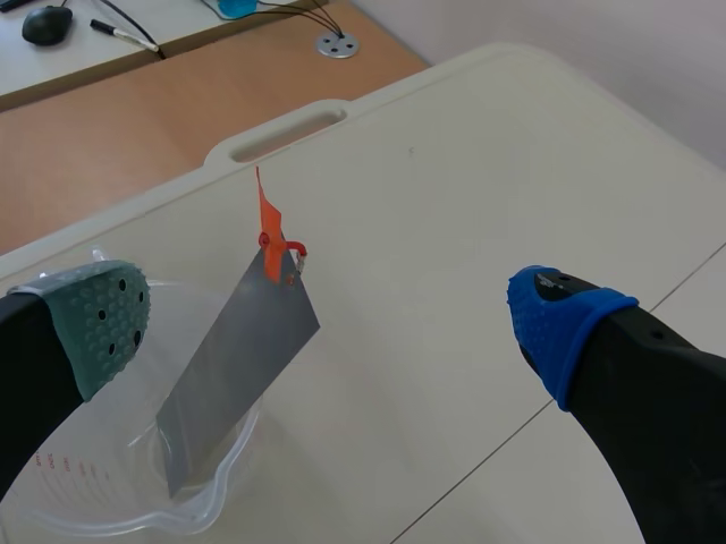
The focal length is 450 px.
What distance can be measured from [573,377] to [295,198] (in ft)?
0.827

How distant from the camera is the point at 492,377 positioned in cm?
25.6

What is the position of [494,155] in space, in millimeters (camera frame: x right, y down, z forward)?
(97, -89, 347)

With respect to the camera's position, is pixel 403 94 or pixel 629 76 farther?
pixel 629 76

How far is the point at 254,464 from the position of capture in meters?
0.225

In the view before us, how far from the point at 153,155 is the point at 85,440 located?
483mm

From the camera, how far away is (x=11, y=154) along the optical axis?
59.7 cm

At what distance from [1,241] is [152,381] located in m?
0.445

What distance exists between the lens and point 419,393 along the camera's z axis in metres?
0.249

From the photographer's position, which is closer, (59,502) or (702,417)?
(702,417)

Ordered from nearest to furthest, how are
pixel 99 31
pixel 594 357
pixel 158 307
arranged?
pixel 594 357
pixel 158 307
pixel 99 31

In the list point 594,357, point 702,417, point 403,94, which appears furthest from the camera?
point 403,94

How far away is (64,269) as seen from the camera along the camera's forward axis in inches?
10.72

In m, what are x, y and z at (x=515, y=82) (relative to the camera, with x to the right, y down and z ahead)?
(0.130, -0.168, 0.395)

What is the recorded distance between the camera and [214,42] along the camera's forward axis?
75.5 cm

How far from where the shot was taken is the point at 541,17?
22.06 inches

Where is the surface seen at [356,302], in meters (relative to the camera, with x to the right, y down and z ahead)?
(-0.008, 0.020, 0.277)

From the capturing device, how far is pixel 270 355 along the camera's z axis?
0.146 m

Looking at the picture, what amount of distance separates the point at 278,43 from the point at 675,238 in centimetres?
68.7

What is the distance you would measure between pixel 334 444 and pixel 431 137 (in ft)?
0.791

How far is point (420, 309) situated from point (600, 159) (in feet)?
0.671

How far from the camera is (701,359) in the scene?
65mm

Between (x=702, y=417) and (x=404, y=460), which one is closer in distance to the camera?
(x=702, y=417)
